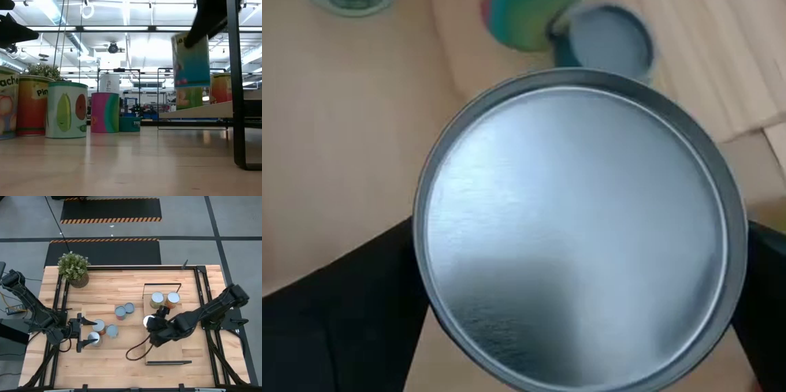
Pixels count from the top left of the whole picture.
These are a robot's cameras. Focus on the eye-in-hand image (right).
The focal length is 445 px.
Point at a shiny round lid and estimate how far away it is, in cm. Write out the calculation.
Position in the image: (580, 231)
Edges: (415, 231), (746, 231)
Span in the image = 746 - 415 = 331 px
Real span: about 6.7 cm
Depth = focal length * real span / span in the image = 445 * 6.7 / 331 = 9.0 cm
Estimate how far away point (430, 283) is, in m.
0.08
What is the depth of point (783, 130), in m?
0.37
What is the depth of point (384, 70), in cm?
27.9
